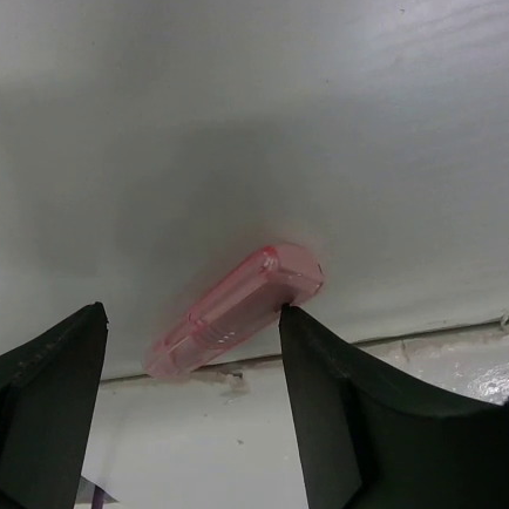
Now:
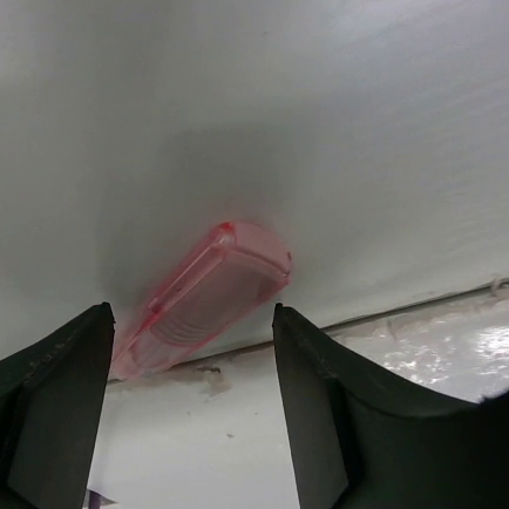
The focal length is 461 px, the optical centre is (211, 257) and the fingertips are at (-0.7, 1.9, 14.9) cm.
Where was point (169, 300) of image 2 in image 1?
[211, 311]
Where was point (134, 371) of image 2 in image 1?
[171, 370]
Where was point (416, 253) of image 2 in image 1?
[435, 283]
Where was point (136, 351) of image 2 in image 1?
[177, 353]
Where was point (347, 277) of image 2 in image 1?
[369, 297]
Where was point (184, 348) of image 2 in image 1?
[215, 353]
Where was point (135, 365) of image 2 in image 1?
[173, 365]
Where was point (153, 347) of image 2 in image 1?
[192, 351]
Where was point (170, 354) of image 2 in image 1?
[203, 358]
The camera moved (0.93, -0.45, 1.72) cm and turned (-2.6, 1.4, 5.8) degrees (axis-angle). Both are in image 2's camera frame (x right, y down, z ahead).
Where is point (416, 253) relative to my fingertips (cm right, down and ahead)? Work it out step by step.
In image 1: (435, 283)
Lens distortion: small
With the camera's turn undone = (435, 283) rotated by (2.6, -1.4, -5.8) degrees = (422, 240)
Disparity in y = 240 - 253 = -13 px
Pixels from centre = 240 - 257 = -17 px
Depth = (focal length × move down - pixels from centre × move ahead) / disparity = (461 × (-0.45) - (-17) × 1.72) / (-13) = (-207.45 - (-29.24)) / (-13) = -178.21 / (-13) = 13.7 cm
Right of the camera = (x - centre x) × depth / focal length = (416 - 211) × 13.7 / 461 = 6.1 cm
Down from the camera = (y - centre y) × depth / focal length = (253 - 257) × 13.7 / 461 = -0.1 cm
From the fingertips = (right, down, depth) - fingertips = (6.1, -0.1, 13.7) - (-0.7, 1.9, 14.9) = (6.8, -2.0, -1.2) cm
If I closed now, would that point be between the fingertips? no
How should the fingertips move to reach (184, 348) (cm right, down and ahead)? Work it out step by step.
In image 1: (215, 353)
Lens distortion: small
With the camera's turn undone = (215, 353) rotated by (2.6, -1.4, -5.8) degrees = (212, 331)
Disparity in x = 212 - 184 = 28 px
Pixels from centre = 212 - 211 = 1 px
Depth = (focal length × move right - pixels from centre × move ahead) / disparity = (461 × 0.93 - 1 × 1.72) / 28 = (428.73 - 1.72) / 28 = 427.01 / 28 = 15.3 cm
Right of the camera = (x - centre x) × depth / focal length = (184 - 211) × 15.3 / 461 = -0.9 cm
Down from the camera = (y - centre y) × depth / focal length = (348 - 257) × 15.3 / 461 = 3.0 cm
From the fingertips = (right, down, depth) - fingertips = (-0.9, 3.0, 15.3) - (-0.7, 1.9, 14.9) = (-0.2, 1.1, 0.4) cm
If I closed now, would that point be between the fingertips? yes
